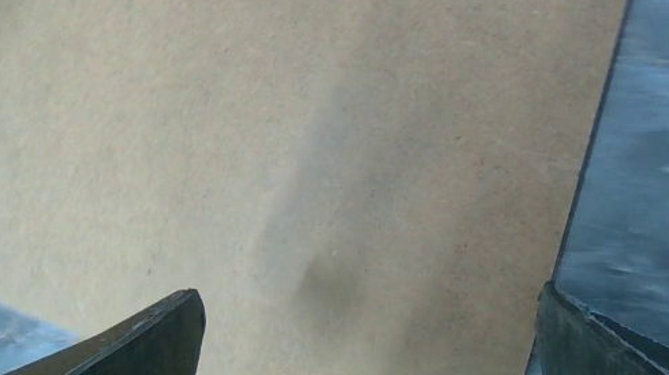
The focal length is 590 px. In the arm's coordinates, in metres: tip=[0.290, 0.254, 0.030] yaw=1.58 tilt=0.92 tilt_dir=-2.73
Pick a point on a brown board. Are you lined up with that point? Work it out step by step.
Brown board: pixel (249, 104)
Where the gripper would land if lowered straight down: (403, 289)
Offset right in the picture ≈ -0.051 m
Offset up in the picture ≈ 0.055 m
Picture right, in the arm's axes = (cos(yaw), sin(yaw)) = (cos(1.58), sin(1.58)) = (-0.009, 1.000)
Picture up, in the arm's axes = (-sin(yaw), cos(yaw)) = (-1.000, -0.009)
Move = offset right · picture right + offset up · picture up = -0.051 · (-0.009, 1.000) + 0.055 · (-1.000, -0.009) = (-0.055, -0.051) m
Goal = tip + move = (0.290, 0.254) + (-0.055, -0.051) = (0.235, 0.203) m
Distance to move = √((-0.055)² + (-0.051)²) = 0.075 m
Lined up (within 0.02 m)? 0.075 ≥ 0.02, so no
